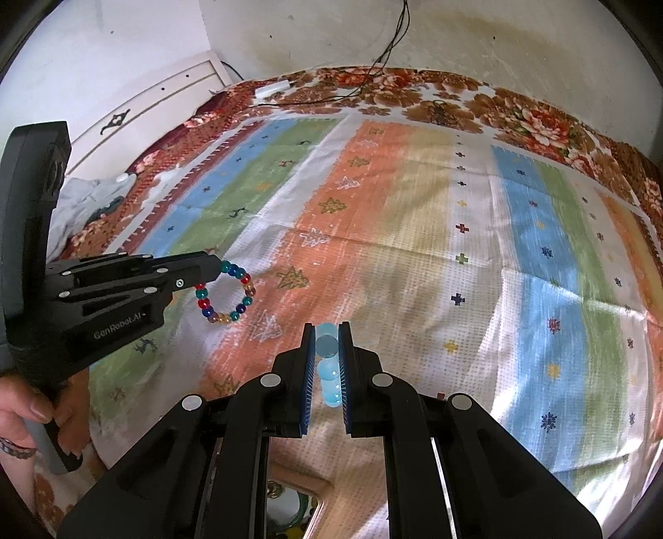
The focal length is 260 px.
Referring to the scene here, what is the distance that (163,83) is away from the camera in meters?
0.663

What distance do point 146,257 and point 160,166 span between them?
0.650 m

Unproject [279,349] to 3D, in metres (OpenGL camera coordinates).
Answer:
(-0.052, -0.079, -0.247)

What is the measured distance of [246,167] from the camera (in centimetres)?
47.9

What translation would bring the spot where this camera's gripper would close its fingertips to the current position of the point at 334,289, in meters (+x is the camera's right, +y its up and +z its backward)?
(0.003, 0.017, -0.155)

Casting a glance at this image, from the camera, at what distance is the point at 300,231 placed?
1.135 ft

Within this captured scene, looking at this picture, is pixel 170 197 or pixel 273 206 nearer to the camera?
pixel 273 206

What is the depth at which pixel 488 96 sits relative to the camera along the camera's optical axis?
1.800 ft

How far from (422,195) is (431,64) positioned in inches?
27.68

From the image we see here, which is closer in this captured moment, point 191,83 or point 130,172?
point 130,172

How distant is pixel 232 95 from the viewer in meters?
0.804

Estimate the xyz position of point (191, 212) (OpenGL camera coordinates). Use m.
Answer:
(-0.255, 0.110, -0.410)

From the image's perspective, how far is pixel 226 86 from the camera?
2.974ft

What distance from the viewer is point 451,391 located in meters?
0.196

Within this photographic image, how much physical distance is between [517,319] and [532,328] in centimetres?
2.3

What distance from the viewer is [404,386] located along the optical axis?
0.243 ft

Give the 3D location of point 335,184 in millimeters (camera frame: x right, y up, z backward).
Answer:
(9, 144, -403)

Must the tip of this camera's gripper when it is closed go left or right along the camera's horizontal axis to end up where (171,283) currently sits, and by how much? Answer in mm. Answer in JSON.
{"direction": "left", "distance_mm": 89}

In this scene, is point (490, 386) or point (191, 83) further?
point (191, 83)

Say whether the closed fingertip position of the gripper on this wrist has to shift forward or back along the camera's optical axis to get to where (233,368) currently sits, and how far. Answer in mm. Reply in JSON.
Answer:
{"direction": "forward", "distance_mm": 107}

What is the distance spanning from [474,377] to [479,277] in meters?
0.120

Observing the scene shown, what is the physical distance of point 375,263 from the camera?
0.977ft

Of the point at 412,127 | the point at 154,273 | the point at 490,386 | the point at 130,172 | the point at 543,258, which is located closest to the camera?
the point at 154,273

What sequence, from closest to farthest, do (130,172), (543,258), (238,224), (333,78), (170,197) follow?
(543,258)
(238,224)
(170,197)
(130,172)
(333,78)

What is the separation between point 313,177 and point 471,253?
0.286 meters

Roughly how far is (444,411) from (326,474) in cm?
17.1

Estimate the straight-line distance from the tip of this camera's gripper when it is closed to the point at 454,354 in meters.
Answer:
0.156
